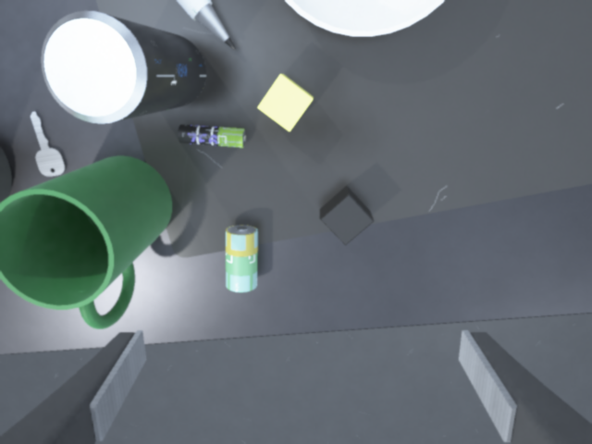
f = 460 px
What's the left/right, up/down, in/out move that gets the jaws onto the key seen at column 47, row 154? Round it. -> 8 inches to the left, 1 inch up, 10 inches forward
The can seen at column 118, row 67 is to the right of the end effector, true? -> No
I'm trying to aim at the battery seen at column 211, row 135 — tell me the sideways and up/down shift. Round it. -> 3 inches to the left, 1 inch up
